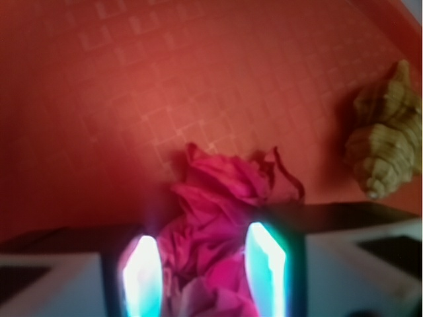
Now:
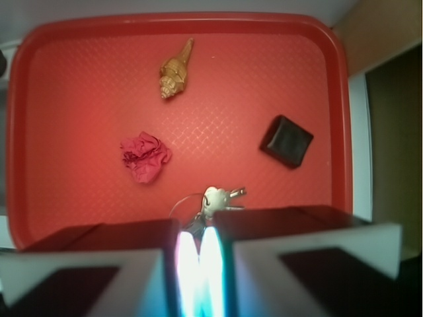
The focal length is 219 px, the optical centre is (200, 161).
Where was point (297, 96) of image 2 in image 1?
out of view
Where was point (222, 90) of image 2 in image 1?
out of view
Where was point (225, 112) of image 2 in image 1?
out of view
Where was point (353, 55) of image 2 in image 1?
out of view
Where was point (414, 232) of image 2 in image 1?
out of view
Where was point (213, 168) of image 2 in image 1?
out of view
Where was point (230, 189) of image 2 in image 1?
out of view
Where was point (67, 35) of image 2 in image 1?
out of view
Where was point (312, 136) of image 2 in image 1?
out of view
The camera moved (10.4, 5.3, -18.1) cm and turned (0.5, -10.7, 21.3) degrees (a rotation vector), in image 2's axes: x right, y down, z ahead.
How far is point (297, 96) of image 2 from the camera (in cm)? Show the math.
Match in image 1: out of view, so can't triangulate
Estimated depth ≈ 25.0 cm
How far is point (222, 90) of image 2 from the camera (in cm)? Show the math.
Match in image 1: out of view, so can't triangulate
Estimated depth ≈ 24.8 cm
